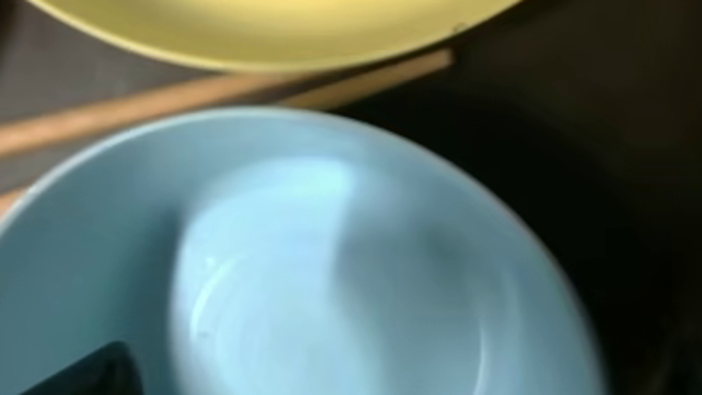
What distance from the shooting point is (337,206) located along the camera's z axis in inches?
5.14

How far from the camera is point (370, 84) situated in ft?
0.453

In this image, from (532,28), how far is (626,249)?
56mm

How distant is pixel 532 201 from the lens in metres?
0.139

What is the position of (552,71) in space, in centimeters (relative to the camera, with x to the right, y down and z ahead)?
(4.6, -2.9, 13.4)

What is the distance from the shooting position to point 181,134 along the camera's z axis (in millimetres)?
104

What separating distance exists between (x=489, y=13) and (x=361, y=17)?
30 mm

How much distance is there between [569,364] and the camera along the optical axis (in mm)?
107

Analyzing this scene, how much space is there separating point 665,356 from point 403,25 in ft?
0.327

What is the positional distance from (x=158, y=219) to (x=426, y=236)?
5.6 cm

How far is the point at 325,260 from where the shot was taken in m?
0.137

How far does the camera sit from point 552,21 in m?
0.132

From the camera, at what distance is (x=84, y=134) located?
0.488 feet

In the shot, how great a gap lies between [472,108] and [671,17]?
49 mm

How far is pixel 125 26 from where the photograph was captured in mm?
131

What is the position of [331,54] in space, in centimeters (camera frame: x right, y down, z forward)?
(-0.4, -2.9, 12.4)

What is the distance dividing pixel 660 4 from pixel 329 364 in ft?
0.367

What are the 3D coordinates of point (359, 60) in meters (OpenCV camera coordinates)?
(0.002, -0.028, 0.120)
